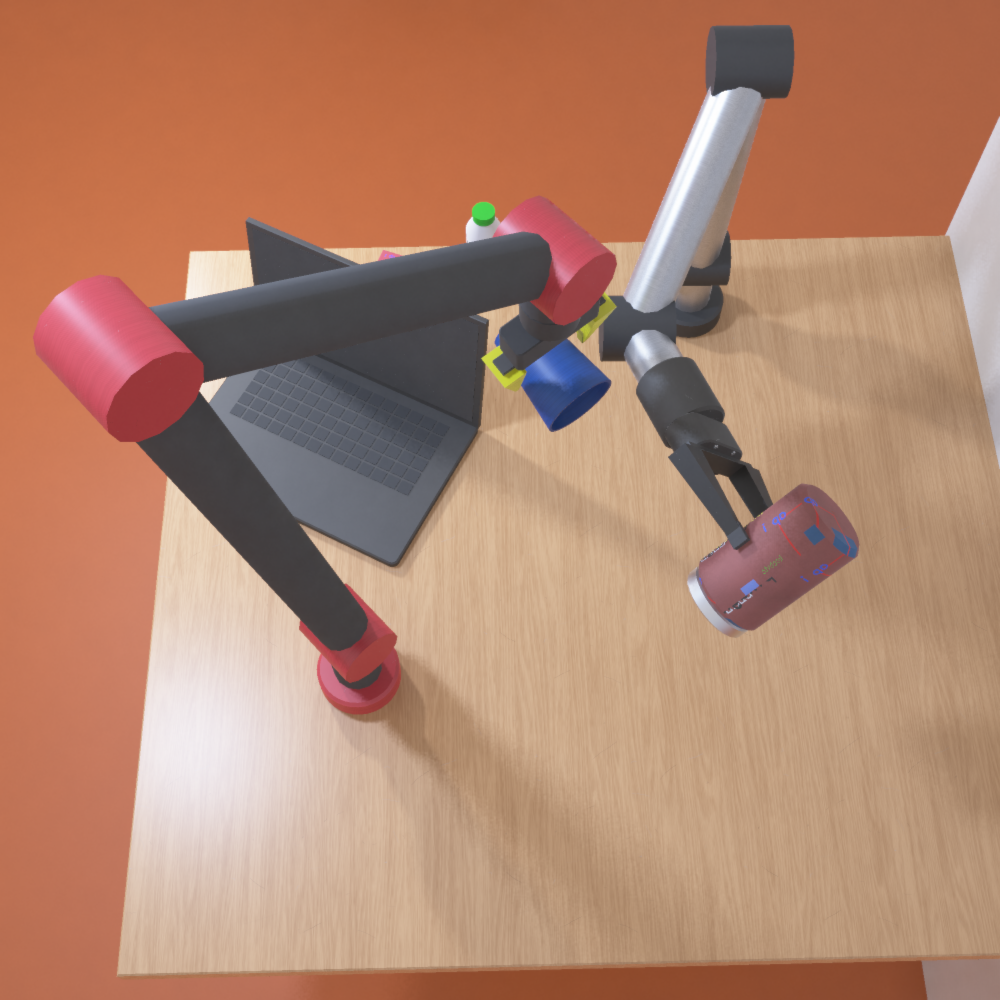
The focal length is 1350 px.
The actual distance between point (556, 843) and the laptop at pixel (357, 416) is close to 2.0 ft.
The distance from the camera to the jar at pixel (773, 561) comes out to 4.1 ft.
Measured from the camera, the closer of the laptop at pixel (357, 416) and point (392, 263) is point (392, 263).
Point (830, 91) appears at a camera distance of 9.5 ft.
